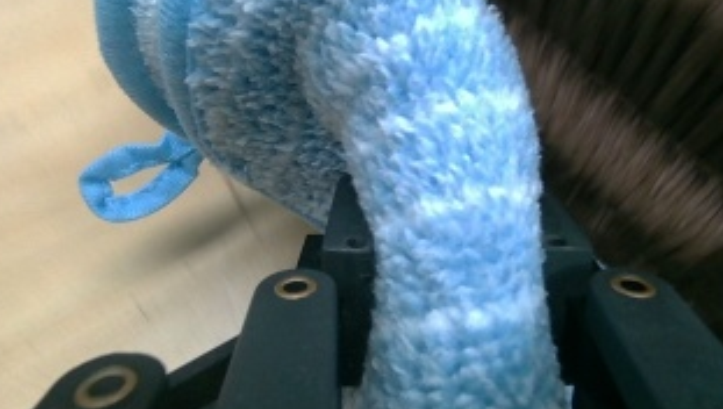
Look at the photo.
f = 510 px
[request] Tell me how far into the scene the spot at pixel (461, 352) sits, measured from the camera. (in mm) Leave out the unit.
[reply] 68
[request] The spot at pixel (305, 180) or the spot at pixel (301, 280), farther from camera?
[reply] spot at pixel (305, 180)
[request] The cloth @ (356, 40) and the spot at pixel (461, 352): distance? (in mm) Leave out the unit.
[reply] 45
